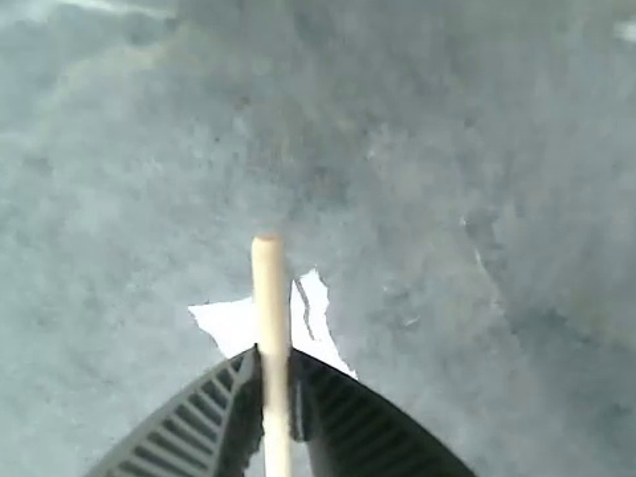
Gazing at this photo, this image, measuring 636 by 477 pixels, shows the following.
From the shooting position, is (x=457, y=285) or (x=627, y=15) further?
(x=457, y=285)

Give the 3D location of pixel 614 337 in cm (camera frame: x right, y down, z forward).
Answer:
(9.5, 3.2, 19.1)

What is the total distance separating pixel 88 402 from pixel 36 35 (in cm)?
11.4

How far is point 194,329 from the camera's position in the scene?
0.620 ft

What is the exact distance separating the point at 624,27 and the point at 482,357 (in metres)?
0.103

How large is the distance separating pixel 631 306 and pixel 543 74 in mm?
79

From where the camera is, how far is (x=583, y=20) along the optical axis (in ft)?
0.524

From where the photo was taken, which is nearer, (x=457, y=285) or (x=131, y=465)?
(x=131, y=465)

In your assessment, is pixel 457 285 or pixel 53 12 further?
pixel 457 285

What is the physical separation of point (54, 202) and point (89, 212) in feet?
0.033

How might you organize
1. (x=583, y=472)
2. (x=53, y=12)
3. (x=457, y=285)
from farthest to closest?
(x=583, y=472) > (x=457, y=285) > (x=53, y=12)

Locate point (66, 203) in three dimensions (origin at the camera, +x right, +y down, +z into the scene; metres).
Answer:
(-0.073, -0.010, 0.175)

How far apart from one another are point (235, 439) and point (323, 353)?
91 mm

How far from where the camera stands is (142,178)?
0.173m

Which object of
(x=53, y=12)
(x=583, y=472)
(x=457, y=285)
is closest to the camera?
(x=53, y=12)

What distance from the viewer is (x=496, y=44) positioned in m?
0.162

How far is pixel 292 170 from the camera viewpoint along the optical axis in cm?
17.3

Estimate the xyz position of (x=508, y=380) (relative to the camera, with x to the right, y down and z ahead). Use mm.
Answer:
(63, 47, 196)

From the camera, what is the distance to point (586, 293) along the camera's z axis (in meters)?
0.186

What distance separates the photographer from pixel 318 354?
19.2 cm

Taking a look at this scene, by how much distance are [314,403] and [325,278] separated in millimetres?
74

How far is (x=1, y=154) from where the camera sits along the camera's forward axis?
0.559 feet

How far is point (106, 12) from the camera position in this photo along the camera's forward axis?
15.9 cm
